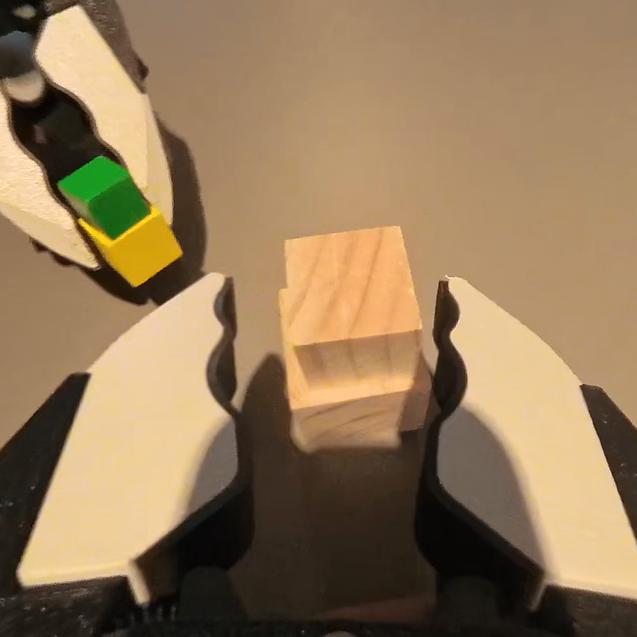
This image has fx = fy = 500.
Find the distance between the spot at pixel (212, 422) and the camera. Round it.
Roughly 8 cm
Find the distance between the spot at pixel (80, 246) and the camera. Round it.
Roughly 21 cm
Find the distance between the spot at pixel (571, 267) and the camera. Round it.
Roughly 25 cm
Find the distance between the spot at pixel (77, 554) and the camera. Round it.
Roughly 6 cm
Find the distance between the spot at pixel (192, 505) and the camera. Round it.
Roughly 7 cm
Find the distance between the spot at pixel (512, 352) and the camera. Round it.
Roughly 9 cm
